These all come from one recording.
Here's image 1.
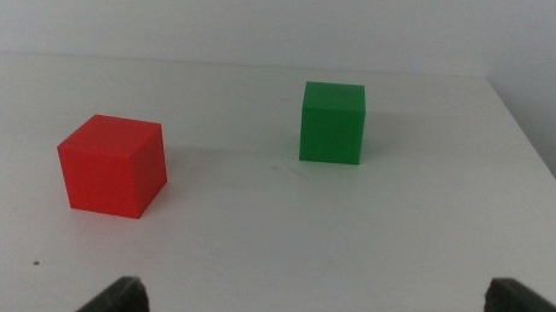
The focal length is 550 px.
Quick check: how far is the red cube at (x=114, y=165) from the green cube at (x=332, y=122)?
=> About 0.17 m.
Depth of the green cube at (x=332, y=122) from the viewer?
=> About 0.44 m.
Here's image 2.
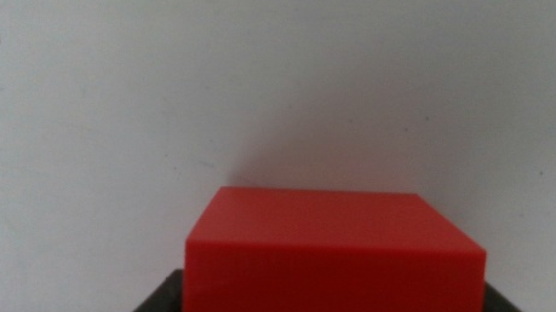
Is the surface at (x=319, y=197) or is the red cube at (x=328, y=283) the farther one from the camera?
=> The surface at (x=319, y=197).
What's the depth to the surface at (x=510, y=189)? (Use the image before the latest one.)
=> About 0.43 m.
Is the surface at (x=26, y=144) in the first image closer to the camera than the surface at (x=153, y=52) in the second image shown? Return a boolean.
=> False
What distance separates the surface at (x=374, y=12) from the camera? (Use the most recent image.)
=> About 0.14 m.
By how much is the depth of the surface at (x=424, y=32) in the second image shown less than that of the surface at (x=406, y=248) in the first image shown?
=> 0.23 m.
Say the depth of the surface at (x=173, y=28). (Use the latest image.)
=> About 0.14 m.
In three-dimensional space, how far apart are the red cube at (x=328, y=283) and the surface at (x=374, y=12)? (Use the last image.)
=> About 0.07 m.
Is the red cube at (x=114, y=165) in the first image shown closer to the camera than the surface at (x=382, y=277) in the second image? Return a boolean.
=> False
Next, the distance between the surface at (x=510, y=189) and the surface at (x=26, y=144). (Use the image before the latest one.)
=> About 0.40 m.
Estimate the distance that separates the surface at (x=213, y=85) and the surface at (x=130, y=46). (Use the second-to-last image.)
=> About 0.12 m.
